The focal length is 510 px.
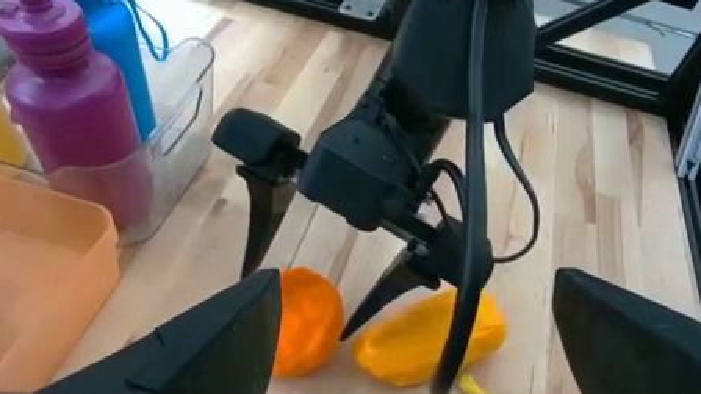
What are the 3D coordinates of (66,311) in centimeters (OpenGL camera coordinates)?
(-18.5, -7.5, -33.7)

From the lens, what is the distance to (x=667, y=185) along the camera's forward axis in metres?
0.55

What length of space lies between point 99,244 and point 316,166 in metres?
0.19

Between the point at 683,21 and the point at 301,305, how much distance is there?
2.52 m

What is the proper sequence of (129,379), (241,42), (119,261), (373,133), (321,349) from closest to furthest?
(129,379)
(373,133)
(321,349)
(119,261)
(241,42)

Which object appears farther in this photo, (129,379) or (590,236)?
(590,236)

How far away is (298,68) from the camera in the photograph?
607 millimetres

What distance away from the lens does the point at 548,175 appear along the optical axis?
534 millimetres

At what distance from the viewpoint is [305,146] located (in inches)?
20.61

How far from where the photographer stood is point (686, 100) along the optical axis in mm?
597

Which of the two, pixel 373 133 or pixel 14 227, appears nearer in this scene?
pixel 373 133

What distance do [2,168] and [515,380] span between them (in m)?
0.41

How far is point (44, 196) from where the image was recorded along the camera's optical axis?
0.37 m

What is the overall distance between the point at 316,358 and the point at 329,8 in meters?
0.48

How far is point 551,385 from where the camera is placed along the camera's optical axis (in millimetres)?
381

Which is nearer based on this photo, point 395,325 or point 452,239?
point 452,239

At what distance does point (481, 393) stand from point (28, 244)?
0.37 m

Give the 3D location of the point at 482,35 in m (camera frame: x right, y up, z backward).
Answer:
(0.058, 0.070, -0.217)

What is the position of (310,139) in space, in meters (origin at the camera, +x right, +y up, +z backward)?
(-0.041, 0.059, -0.531)

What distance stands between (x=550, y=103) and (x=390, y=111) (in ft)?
1.31

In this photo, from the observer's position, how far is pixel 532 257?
46.0cm

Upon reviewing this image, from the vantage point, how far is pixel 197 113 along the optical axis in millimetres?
437

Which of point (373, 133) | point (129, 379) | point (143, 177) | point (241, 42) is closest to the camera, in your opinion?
point (129, 379)
